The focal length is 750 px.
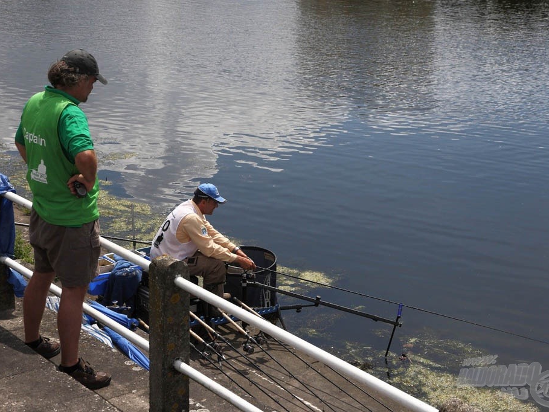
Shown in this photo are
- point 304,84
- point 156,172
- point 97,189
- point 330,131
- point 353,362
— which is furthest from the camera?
point 304,84

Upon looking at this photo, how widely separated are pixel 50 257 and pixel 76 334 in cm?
40

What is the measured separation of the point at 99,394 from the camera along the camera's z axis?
12.2ft

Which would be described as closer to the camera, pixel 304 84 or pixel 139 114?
pixel 139 114

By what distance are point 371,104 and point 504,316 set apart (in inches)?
491

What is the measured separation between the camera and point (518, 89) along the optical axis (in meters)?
23.4

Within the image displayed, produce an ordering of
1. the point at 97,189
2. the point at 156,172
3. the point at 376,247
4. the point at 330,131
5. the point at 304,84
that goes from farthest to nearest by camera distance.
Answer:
the point at 304,84
the point at 330,131
the point at 156,172
the point at 376,247
the point at 97,189

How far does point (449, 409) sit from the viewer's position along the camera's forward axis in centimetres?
226

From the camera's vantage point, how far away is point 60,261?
11.9 feet

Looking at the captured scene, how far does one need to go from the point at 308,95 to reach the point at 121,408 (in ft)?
64.0

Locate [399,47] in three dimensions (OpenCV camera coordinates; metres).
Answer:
(5.31, -6.73, 31.98)

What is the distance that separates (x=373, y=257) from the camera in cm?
1151

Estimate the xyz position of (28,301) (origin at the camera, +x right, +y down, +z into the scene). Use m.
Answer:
(-1.28, 0.50, 3.92)

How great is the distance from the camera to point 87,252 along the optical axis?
366 centimetres

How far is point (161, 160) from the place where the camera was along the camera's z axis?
16.0 m

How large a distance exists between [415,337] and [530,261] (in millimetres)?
3215

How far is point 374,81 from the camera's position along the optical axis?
2473 centimetres

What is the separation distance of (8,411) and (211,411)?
1.13 metres

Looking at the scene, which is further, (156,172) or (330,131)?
(330,131)

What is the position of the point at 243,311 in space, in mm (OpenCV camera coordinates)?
(-118, 395, 2826)

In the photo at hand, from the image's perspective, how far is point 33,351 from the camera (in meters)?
3.97

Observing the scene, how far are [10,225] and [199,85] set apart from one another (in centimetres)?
2006

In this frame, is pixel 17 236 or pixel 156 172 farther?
pixel 156 172
